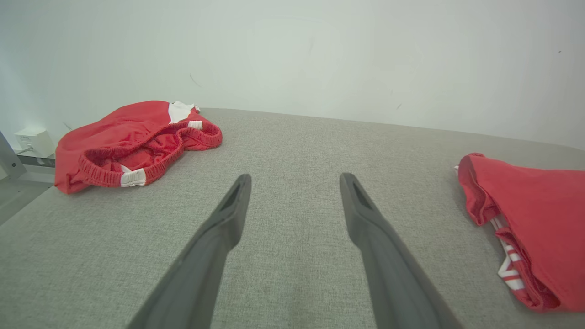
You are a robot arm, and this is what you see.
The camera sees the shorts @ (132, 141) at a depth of 0.280 meters.
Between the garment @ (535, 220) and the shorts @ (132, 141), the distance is 0.461 meters.
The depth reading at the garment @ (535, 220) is 0.208 meters.
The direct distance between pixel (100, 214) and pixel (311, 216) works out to 0.219 meters.
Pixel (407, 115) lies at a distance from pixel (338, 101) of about 0.205 meters.
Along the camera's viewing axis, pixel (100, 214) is 0.223 meters out.
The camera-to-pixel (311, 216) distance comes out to 0.231 meters.
